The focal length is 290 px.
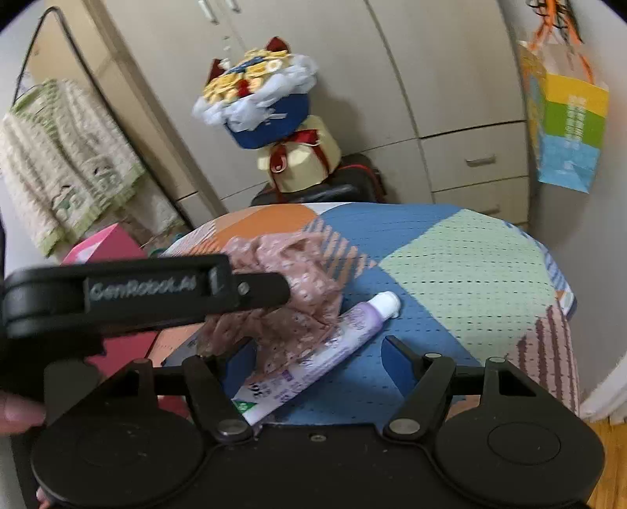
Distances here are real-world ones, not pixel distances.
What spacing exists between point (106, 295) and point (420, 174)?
88.7cm

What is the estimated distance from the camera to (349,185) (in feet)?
2.142

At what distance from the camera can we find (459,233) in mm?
222

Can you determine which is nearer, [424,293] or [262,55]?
[424,293]

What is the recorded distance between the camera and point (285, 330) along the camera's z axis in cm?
15.2

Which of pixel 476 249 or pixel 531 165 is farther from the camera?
pixel 531 165

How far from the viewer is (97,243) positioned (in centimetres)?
28.0

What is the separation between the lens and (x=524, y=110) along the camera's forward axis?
1.869 ft

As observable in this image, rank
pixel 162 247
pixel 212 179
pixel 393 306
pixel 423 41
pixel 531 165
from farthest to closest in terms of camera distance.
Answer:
pixel 162 247 > pixel 212 179 > pixel 531 165 > pixel 423 41 > pixel 393 306

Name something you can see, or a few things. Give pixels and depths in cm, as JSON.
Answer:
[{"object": "purple tube", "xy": [332, 349], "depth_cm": 15.4}]

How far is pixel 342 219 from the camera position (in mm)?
298

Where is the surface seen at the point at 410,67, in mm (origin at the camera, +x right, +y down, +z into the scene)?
(240, -537, 581)

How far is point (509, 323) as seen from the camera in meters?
0.147

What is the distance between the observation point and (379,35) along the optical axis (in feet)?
1.749

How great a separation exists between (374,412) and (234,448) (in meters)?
0.112

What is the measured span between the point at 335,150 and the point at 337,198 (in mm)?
127

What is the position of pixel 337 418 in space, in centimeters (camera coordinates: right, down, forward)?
(1.1, 7.9, 14.8)

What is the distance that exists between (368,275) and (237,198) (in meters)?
0.867
